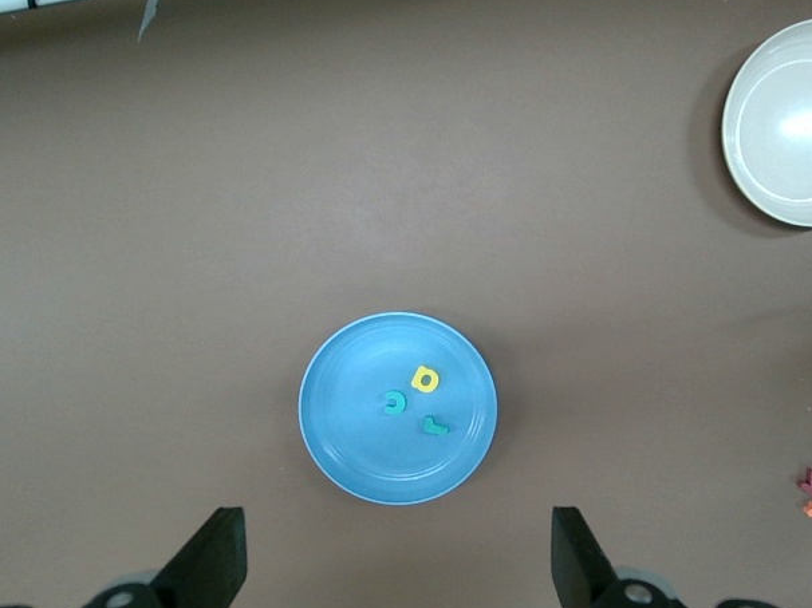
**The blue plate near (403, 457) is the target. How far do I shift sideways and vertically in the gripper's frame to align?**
left: 2.0 centimeters, down: 11.1 centimeters

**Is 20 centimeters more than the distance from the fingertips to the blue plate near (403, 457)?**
no

